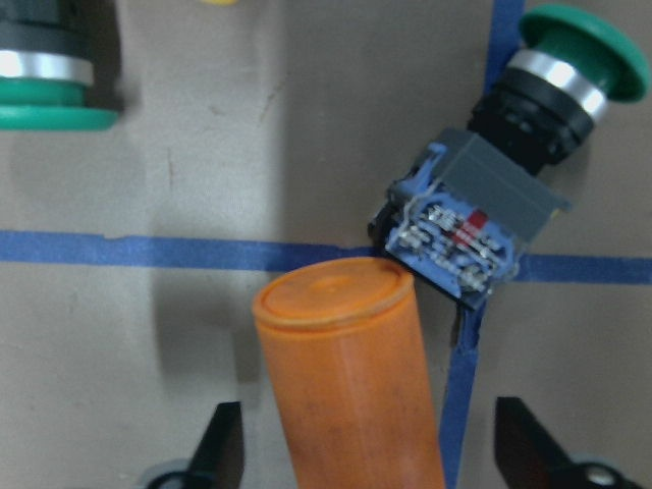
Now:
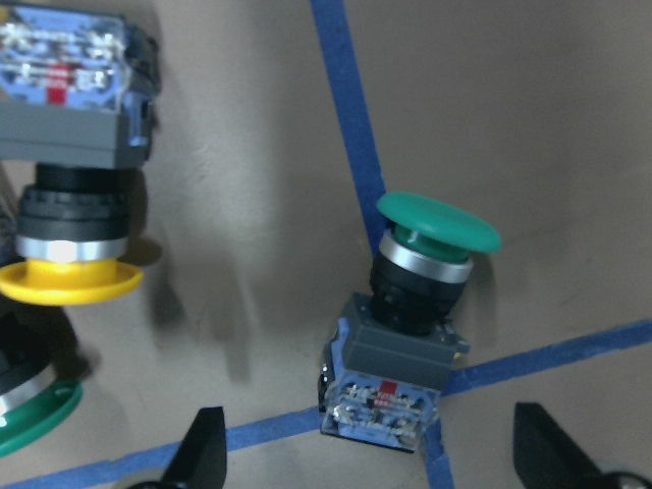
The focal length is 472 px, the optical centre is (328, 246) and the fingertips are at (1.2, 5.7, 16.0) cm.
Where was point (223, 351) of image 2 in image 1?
[283, 148]
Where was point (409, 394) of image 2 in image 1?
[494, 237]
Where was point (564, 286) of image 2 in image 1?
out of view
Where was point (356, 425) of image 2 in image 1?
[424, 257]
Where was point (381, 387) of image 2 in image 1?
[471, 216]
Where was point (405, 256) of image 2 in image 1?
[552, 66]
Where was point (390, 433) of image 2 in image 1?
[457, 279]
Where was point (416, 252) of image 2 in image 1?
[563, 65]
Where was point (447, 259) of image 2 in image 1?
[596, 81]
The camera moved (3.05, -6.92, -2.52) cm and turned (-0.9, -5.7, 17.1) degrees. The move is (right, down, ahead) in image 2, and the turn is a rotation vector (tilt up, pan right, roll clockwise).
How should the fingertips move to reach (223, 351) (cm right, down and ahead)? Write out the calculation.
In image 1: (283, 148)
Lens distortion: small
Corrected for the turn = (283, 148) rotated by (0.9, 5.7, -17.1) degrees = (302, 152)
Shift in y = 152 - 351 = -199 px
Pixels from centre = 152 - 246 = -94 px
Depth = (focal length * move down - pixels from centre * move ahead) / shift = (472 * (-6.92) - (-94) * (-2.52)) / (-199) = (-3266.24 - 236.88) / (-199) = -3503.12 / (-199) = 17.6 cm
Right of the camera = (x - centre x) * depth / focal length = (223 - 328) * 17.6 / 472 = -3.9 cm
Down from the camera = (y - centre y) * depth / focal length = (351 - 246) * 17.6 / 472 = 3.9 cm
Offset = (right, down, depth) - fingertips = (-3.9, 3.9, 17.6) - (1.2, 5.7, 16.0) = (-5.1, -1.8, 1.6) cm
Would the fingertips close on that exact spot? no
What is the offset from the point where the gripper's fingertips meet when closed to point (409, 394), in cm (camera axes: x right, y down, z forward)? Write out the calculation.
In image 1: (494, 237)
Lens distortion: small
Corrected for the turn = (494, 237) rotated by (0.9, 5.7, -17.1) degrees = (537, 172)
Shift in y = 172 - 394 = -222 px
Pixels from centre = 172 - 246 = -74 px
Depth = (focal length * move down - pixels from centre * move ahead) / shift = (472 * (-6.92) - (-74) * (-2.52)) / (-222) = (-3266.24 - 186.48) / (-222) = -3452.72 / (-222) = 15.6 cm
Right of the camera = (x - centre x) * depth / focal length = (409 - 328) * 15.6 / 472 = 2.7 cm
Down from the camera = (y - centre y) * depth / focal length = (394 - 246) * 15.6 / 472 = 4.9 cm
Offset = (right, down, depth) - fingertips = (2.7, 4.9, 15.6) - (1.2, 5.7, 16.0) = (1.5, -0.8, -0.4) cm
Would the fingertips close on that exact spot? yes
